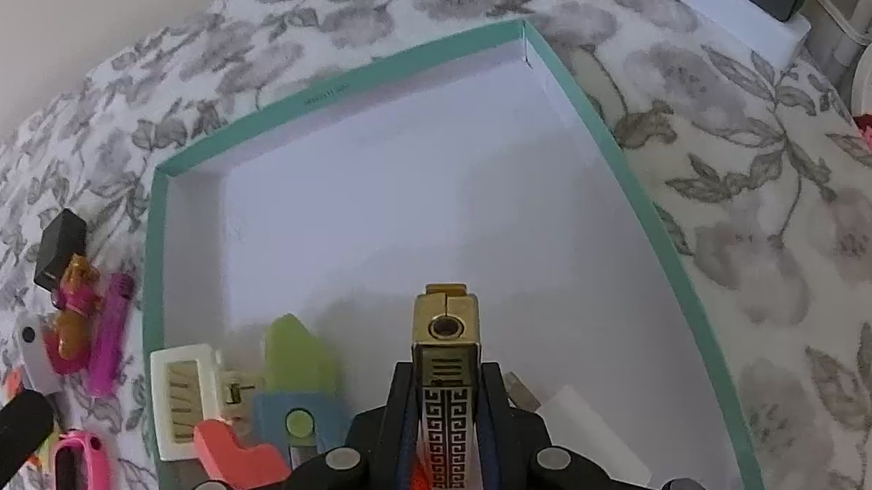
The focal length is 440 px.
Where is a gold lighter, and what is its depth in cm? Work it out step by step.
Pixel: (447, 325)
Endpoints: (419, 386), (475, 386)
Size in pixels = 475 − 419 = 56 px
Actual size ≈ 1.4 cm
Depth = focal length × actual size ÷ size in pixels = 440 × 1.4 ÷ 56 = 11.0 cm
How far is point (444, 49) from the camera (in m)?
0.214
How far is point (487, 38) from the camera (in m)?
0.214
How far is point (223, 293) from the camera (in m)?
0.208
